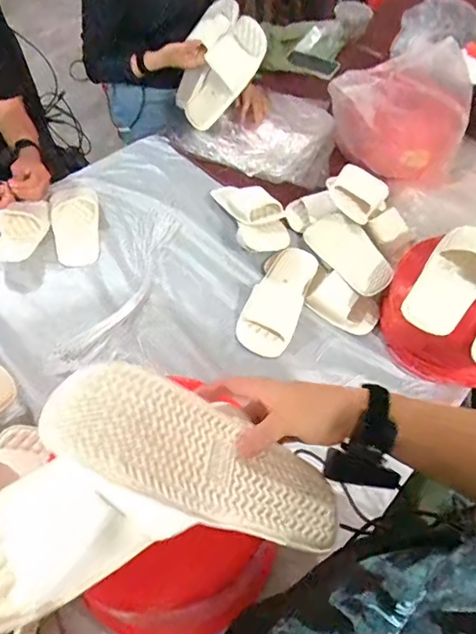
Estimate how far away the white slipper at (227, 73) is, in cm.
124.0
